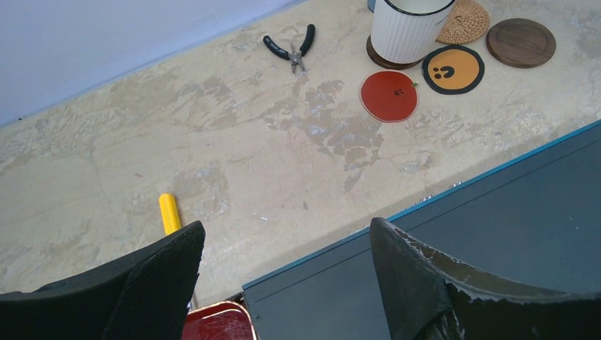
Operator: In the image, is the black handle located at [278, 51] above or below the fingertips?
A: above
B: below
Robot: A: above
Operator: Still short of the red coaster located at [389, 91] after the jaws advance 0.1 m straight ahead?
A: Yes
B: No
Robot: A: Yes
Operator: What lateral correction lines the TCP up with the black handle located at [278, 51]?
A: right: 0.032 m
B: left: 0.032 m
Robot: B: left: 0.032 m
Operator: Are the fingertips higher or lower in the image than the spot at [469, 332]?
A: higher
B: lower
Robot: A: higher
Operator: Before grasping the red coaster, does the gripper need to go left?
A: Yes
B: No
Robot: B: No
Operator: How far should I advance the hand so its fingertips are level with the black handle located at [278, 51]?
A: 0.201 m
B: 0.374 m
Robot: B: 0.374 m
